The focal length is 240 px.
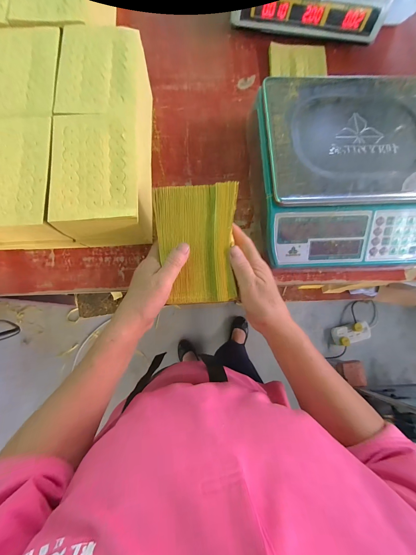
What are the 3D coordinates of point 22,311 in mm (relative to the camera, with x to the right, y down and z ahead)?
(-978, 178, 1238)

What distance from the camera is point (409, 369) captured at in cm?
126.7

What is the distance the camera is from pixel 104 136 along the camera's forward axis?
1.104 ft

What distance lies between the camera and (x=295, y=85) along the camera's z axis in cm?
38.8

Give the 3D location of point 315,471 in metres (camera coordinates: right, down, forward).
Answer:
(0.085, 0.154, 0.187)

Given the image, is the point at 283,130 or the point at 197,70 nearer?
the point at 283,130

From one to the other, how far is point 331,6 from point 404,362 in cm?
152.4

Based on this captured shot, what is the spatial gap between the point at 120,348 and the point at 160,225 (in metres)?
0.17

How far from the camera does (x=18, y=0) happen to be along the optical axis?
0.37 m

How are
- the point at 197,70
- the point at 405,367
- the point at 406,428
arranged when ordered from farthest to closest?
1. the point at 405,367
2. the point at 406,428
3. the point at 197,70

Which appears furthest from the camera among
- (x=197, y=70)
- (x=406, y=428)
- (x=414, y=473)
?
(x=406, y=428)

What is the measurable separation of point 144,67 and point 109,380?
0.51 m

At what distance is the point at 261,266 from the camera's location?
316 millimetres

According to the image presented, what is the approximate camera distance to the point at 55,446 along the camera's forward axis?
252 mm

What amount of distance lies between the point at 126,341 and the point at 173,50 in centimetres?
62.8

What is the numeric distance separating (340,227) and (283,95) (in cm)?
23.6

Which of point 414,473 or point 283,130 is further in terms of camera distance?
point 283,130

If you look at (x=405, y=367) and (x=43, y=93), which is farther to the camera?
(x=405, y=367)

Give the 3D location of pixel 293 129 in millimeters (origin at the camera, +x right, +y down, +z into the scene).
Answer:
(139, -240, 381)

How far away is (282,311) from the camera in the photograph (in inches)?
11.86

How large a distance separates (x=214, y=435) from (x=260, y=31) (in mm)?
788

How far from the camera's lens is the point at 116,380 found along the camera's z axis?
0.968 ft

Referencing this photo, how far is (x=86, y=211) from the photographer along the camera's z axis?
0.32 metres
